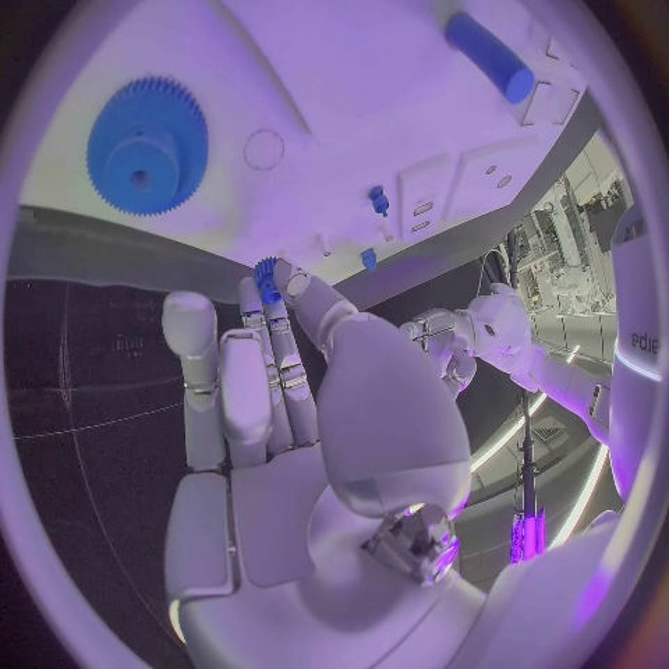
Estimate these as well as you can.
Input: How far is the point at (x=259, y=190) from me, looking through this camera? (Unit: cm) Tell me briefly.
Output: From the viewpoint of this photo, the point at (x=259, y=190) is 10.8 cm away.
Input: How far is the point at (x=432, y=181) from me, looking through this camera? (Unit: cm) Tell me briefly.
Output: From the viewpoint of this photo, the point at (x=432, y=181) is 13.5 cm away.
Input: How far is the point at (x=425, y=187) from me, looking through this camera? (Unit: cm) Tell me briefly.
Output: From the viewpoint of this photo, the point at (x=425, y=187) is 14.1 cm away.
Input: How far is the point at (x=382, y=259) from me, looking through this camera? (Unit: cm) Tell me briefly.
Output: From the viewpoint of this photo, the point at (x=382, y=259) is 30.2 cm away.
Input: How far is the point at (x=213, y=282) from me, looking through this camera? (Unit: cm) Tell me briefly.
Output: From the viewpoint of this photo, the point at (x=213, y=282) is 19.0 cm away.
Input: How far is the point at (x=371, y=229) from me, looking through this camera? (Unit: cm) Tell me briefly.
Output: From the viewpoint of this photo, the point at (x=371, y=229) is 20.2 cm away.
